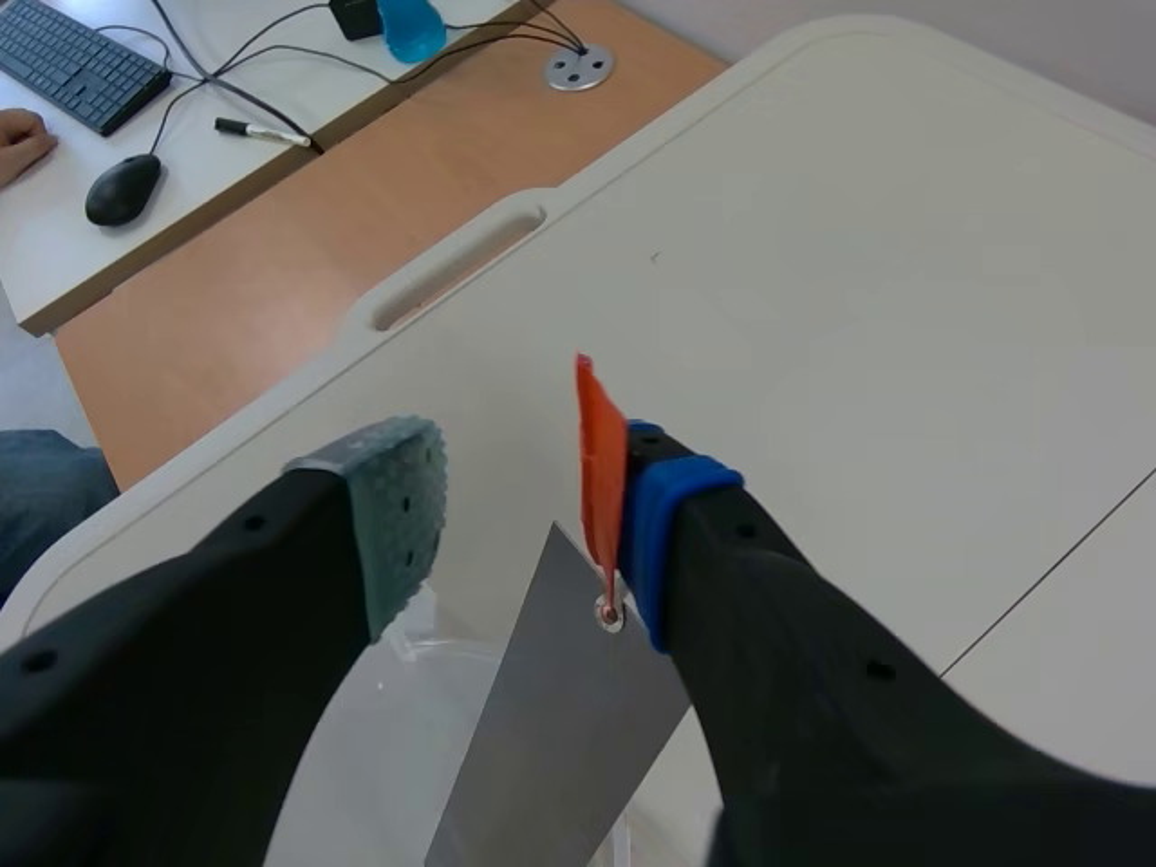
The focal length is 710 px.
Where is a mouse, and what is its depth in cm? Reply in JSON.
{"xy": [118, 194], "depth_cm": 74.0}
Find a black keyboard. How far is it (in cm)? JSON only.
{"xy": [102, 82], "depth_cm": 86.6}
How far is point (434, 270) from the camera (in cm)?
36.4
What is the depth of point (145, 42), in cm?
91.5
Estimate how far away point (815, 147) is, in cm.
34.8
